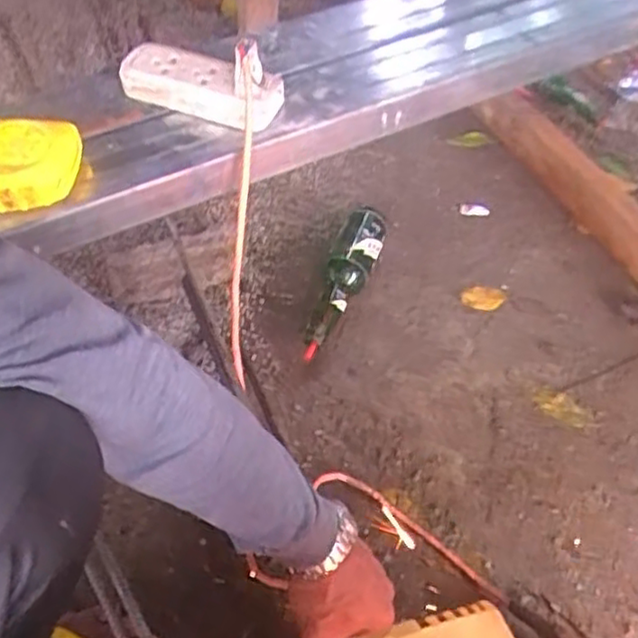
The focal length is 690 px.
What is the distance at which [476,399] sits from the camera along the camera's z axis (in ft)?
2.92

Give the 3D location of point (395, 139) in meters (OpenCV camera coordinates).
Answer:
(0.130, -0.303, 1.171)

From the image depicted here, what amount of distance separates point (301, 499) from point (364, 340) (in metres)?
0.44

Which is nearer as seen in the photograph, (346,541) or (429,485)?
(346,541)

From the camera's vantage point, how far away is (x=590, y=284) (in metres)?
1.02

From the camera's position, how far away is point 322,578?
565 mm

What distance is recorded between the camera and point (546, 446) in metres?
0.85

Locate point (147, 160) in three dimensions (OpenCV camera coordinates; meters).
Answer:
(-0.145, -0.134, 0.584)

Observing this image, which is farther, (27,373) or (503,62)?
(503,62)

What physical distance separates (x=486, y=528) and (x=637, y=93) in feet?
4.01

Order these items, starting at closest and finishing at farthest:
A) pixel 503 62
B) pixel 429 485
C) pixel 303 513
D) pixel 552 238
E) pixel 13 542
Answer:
pixel 13 542 → pixel 303 513 → pixel 503 62 → pixel 429 485 → pixel 552 238

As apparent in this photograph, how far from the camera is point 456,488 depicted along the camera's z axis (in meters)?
0.81

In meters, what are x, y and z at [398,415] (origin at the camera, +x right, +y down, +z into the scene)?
(0.099, 0.121, 0.868)

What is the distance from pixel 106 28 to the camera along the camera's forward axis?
1.42 metres

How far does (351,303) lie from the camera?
3.214ft

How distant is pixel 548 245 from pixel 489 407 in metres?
0.32

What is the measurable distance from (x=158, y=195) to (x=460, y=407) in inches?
19.19

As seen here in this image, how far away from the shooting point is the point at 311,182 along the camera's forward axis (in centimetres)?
118.5

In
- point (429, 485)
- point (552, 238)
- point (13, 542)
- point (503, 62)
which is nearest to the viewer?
point (13, 542)

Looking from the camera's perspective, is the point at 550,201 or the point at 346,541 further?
the point at 550,201

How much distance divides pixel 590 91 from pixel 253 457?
145.4cm

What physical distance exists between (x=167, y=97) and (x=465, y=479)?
535 millimetres

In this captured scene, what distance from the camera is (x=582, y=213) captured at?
109.7 centimetres
